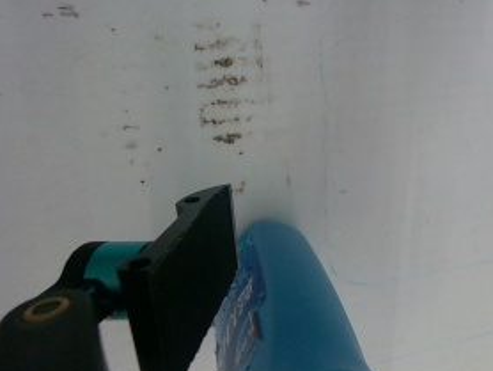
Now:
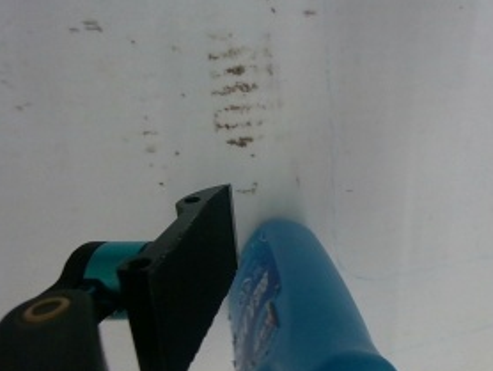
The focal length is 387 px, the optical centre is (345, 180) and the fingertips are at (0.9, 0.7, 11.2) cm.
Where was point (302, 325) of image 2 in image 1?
[288, 338]
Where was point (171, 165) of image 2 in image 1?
[153, 163]
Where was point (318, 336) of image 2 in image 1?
[302, 352]
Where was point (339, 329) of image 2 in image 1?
[326, 344]
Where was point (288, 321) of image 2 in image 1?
[271, 334]
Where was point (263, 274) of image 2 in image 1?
[248, 279]
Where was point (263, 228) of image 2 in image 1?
[251, 230]
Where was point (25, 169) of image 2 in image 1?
out of view
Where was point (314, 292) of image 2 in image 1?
[303, 301]
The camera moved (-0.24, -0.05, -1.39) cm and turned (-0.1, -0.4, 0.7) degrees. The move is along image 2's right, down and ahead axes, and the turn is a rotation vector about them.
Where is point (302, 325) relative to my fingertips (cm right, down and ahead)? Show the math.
Same point in image 1: (288, 338)
Lens distortion: small
With the camera's turn undone = (288, 338) rotated by (0.1, 0.4, -0.7) degrees = (293, 338)
Shift in y = 338 - 325 = 13 px
Pixels from centre = 338 - 180 = 158 px
Depth = (focal length · move down - pixels from centre · move ahead) / shift = (387 · (-0.05) - 158 · (-1.39)) / 13 = (-19.35 - (-219.62)) / 13 = 200.27 / 13 = 15.4 cm
Right of the camera = (x - centre x) · depth / focal length = (302 - 345) · 15.4 / 387 = -1.7 cm
Down from the camera = (y - centre y) · depth / focal length = (325 - 180) · 15.4 / 387 = 5.8 cm
Offset = (right, down, depth) - fingertips = (-1.7, 5.8, 15.4) - (0.9, 0.7, 11.2) = (-2.6, 5.1, 4.2) cm
Would the fingertips close on that exact spot? no
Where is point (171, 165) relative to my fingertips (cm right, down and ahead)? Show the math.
Same point in image 1: (153, 163)
Lens distortion: small
With the camera's turn undone = (153, 163) rotated by (0.1, 0.4, -0.7) degrees = (156, 165)
Shift in x = 156 - 171 = -15 px
Pixels from centre = 156 - 345 = -189 px
Depth = (focal length · move right - pixels from centre · move ahead) / shift = (387 · (-0.24) - (-189) · (-1.39)) / (-15) = (-92.88 - 262.71) / (-15) = -355.59 / (-15) = 23.7 cm
Right of the camera = (x - centre x) · depth / focal length = (171 - 345) · 23.7 / 387 = -10.7 cm
Down from the camera = (y - centre y) · depth / focal length = (165 - 180) · 23.7 / 387 = -0.9 cm
Offset = (right, down, depth) - fingertips = (-10.7, -0.9, 23.7) - (0.9, 0.7, 11.2) = (-11.6, -1.6, 12.5) cm
Would the fingertips close on that exact spot? no
